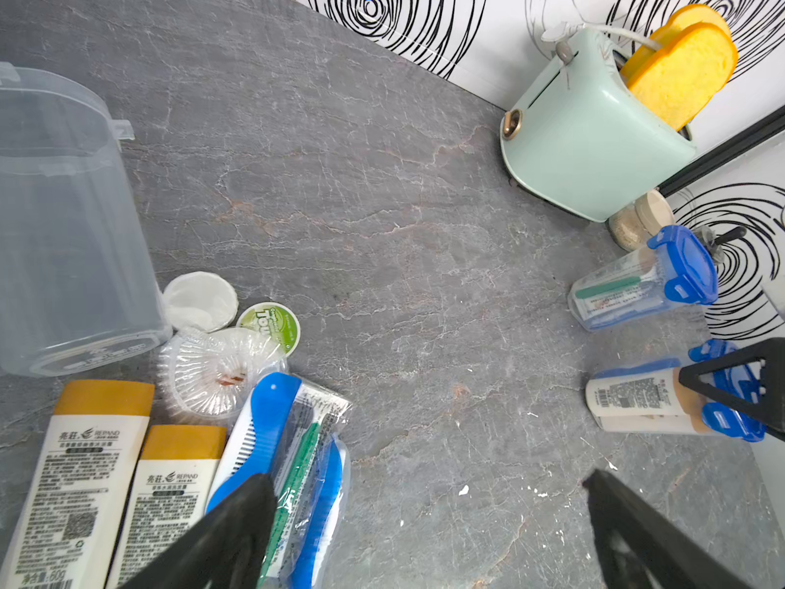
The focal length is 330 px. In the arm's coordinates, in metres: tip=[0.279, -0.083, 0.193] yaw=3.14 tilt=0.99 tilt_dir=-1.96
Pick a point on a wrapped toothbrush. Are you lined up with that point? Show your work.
Wrapped toothbrush: pixel (307, 453)
Spot straight below the gripper: (307, 466)
Gap right in the picture ≈ -0.002 m
Gap up in the picture ≈ 0.008 m
Picture right, in the arm's axes = (cos(yaw), sin(yaw)) = (cos(3.14), sin(3.14)) = (-1.000, 0.002)
Picture up, in the arm's axes = (-sin(yaw), cos(yaw)) = (-0.002, -1.000)
Move = gap right * picture right + gap up * picture up = -0.002 * (-1.000, 0.002) + 0.008 * (-0.002, -1.000) = (0.002, -0.008) m
New position = tip + move = (0.279, -0.083) + (0.002, -0.008) = (0.281, -0.091) m
Distance to move = sqrt(0.002^2 + (-0.008)^2) = 0.008 m
Lined up (within 0.02 m)? 0.008 < 0.02, so yes
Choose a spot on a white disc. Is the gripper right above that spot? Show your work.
White disc: pixel (199, 301)
Spot straight below the gripper: (307, 466)
Gap right in the picture ≈ -0.088 m
Gap up in the picture ≈ 0.104 m
Picture right, in the arm's axes = (cos(yaw), sin(yaw)) = (cos(3.14), sin(3.14)) = (-1.000, 0.002)
Picture up, in the arm's axes = (-sin(yaw), cos(yaw)) = (-0.002, -1.000)
Move = gap right * picture right + gap up * picture up = -0.088 * (-1.000, 0.002) + 0.104 * (-0.002, -1.000) = (0.088, -0.104) m
New position = tip + move = (0.279, -0.083) + (0.088, -0.104) = (0.367, -0.187) m
Distance to move = sqrt(0.088^2 + (-0.104)^2) = 0.136 m
Lined up (within 0.02 m)? 0.136 >= 0.02, so no
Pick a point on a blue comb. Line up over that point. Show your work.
Blue comb: pixel (261, 418)
Spot straight below the gripper: (307, 466)
Gap right in the picture ≈ -0.035 m
Gap up in the picture ≈ 0.029 m
Picture right, in the arm's axes = (cos(yaw), sin(yaw)) = (cos(3.14), sin(3.14)) = (-1.000, 0.002)
Picture up, in the arm's axes = (-sin(yaw), cos(yaw)) = (-0.002, -1.000)
Move = gap right * picture right + gap up * picture up = -0.035 * (-1.000, 0.002) + 0.029 * (-0.002, -1.000) = (0.035, -0.029) m
New position = tip + move = (0.279, -0.083) + (0.035, -0.029) = (0.314, -0.112) m
Distance to move = sqrt(0.035^2 + (-0.029)^2) = 0.045 m
Lined up already (within 0.02 m)? 0.045 >= 0.02, so no
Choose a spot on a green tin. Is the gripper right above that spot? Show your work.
Green tin: pixel (269, 327)
Spot straight below the gripper: (307, 466)
Gap right in the picture ≈ -0.039 m
Gap up in the picture ≈ 0.093 m
Picture right, in the arm's axes = (cos(yaw), sin(yaw)) = (cos(3.14), sin(3.14)) = (-1.000, 0.002)
Picture up, in the arm's axes = (-sin(yaw), cos(yaw)) = (-0.002, -1.000)
Move = gap right * picture right + gap up * picture up = -0.039 * (-1.000, 0.002) + 0.093 * (-0.002, -1.000) = (0.039, -0.093) m
New position = tip + move = (0.279, -0.083) + (0.039, -0.093) = (0.318, -0.176) m
Distance to move = sqrt(0.039^2 + (-0.093)^2) = 0.101 m
Lined up (within 0.02 m)? 0.101 >= 0.02, so no
